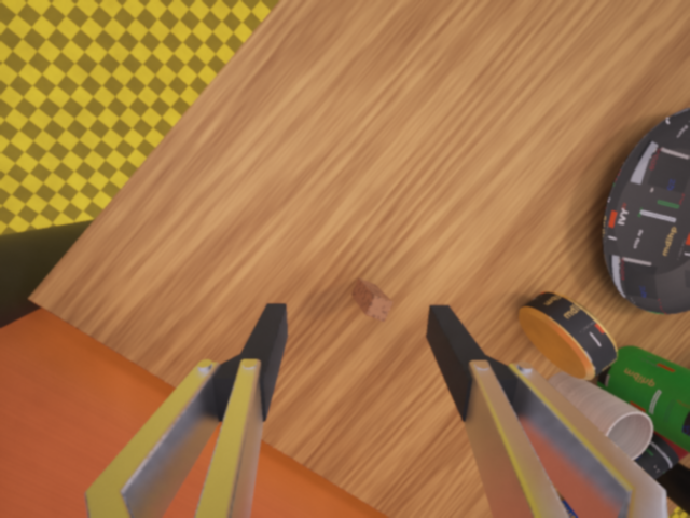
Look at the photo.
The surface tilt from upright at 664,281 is 66 degrees.
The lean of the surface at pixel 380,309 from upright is 90 degrees.
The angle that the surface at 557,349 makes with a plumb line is 0 degrees.
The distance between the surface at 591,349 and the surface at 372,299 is 19.7 cm.
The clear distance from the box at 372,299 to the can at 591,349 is 14.9 cm.
